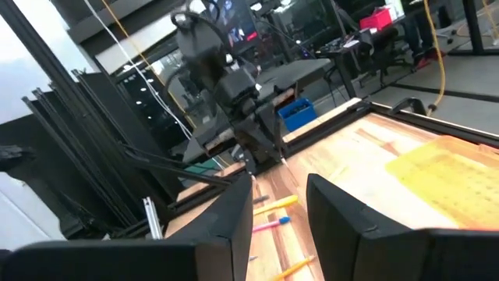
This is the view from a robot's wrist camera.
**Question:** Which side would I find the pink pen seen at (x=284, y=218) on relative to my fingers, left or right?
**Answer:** right

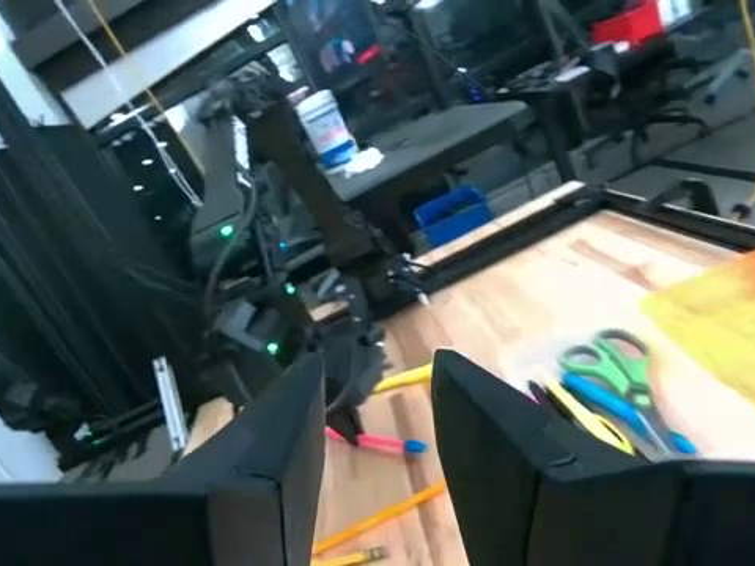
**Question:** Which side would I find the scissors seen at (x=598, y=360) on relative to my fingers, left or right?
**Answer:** right

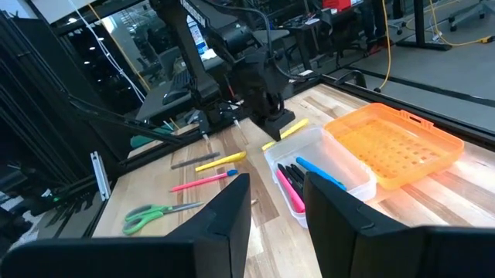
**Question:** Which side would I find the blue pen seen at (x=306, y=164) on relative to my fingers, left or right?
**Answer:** right

